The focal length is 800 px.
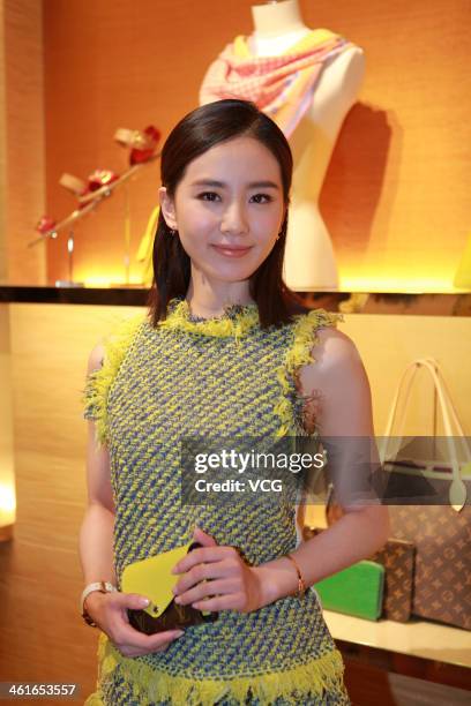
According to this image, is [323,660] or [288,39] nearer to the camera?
[323,660]

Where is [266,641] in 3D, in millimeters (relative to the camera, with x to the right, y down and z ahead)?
(34, 322, 895)

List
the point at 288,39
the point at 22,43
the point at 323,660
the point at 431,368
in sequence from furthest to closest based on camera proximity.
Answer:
the point at 22,43
the point at 288,39
the point at 431,368
the point at 323,660

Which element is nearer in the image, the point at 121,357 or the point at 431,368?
the point at 121,357

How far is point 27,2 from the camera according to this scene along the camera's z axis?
228 centimetres

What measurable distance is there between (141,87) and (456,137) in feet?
3.06

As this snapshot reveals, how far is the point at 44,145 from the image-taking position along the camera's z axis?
237 centimetres

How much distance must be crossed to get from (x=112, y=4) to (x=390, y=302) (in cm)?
146

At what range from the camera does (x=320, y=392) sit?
906 millimetres

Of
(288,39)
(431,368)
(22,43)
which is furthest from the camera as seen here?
(22,43)

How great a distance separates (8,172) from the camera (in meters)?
2.26

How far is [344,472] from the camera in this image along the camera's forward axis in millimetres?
933

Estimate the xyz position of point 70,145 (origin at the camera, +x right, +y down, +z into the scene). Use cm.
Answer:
(-48, -60, 234)

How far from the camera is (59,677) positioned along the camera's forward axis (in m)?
1.91

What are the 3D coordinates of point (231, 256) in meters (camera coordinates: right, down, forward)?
(0.00, -0.11, 0.91)

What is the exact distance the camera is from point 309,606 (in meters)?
0.94

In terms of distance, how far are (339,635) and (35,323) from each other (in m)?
0.97

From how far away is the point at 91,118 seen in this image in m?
2.31

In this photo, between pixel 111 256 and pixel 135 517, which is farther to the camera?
pixel 111 256

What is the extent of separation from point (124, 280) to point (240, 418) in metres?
1.44

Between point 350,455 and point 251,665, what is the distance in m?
0.26

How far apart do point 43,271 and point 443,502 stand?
1499 mm

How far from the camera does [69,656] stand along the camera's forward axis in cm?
191
